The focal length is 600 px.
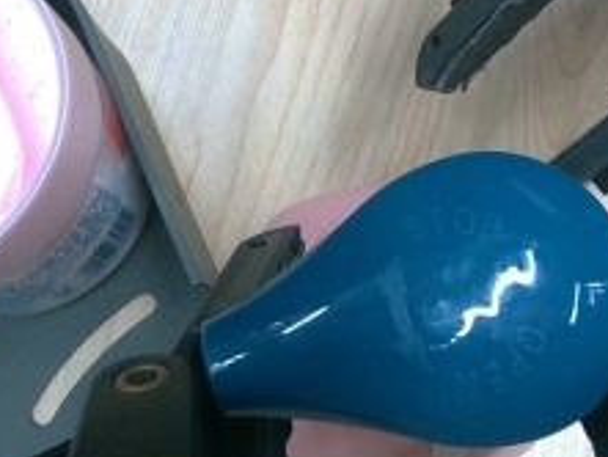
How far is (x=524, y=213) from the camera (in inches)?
2.74

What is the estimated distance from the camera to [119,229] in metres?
0.20

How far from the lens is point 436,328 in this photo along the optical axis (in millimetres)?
67

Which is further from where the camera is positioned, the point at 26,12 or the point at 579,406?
the point at 26,12

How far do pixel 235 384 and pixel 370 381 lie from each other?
0.055 feet

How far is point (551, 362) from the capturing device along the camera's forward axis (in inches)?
2.62

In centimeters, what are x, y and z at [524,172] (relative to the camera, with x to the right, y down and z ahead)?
(2.8, -0.7, 7.3)

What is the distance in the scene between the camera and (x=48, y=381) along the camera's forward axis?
0.695ft

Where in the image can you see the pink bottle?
(323,221)

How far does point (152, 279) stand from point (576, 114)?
16.7 cm

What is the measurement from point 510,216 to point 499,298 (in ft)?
0.03

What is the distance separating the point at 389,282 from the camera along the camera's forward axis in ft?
0.23

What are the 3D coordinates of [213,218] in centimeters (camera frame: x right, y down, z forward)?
(-3.2, -0.3, 22.0)

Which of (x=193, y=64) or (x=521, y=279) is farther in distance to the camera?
(x=193, y=64)

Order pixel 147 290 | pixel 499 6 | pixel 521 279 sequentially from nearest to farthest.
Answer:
pixel 521 279 < pixel 499 6 < pixel 147 290

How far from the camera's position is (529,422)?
6.9 centimetres

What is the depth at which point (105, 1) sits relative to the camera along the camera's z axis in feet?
0.79

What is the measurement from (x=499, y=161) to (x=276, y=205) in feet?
0.49
